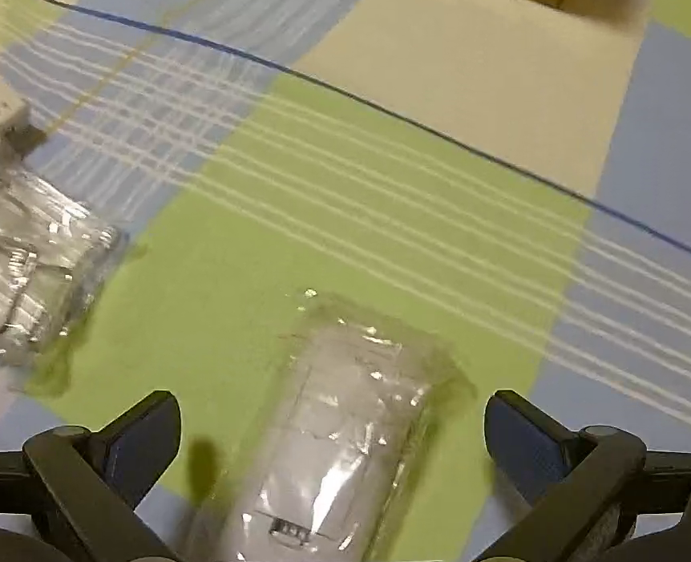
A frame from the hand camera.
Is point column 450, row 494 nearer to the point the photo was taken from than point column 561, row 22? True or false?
true
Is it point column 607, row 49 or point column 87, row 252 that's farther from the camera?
point column 607, row 49
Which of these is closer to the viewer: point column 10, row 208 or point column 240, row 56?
point column 10, row 208
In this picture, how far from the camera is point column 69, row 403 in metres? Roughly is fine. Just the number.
0.18
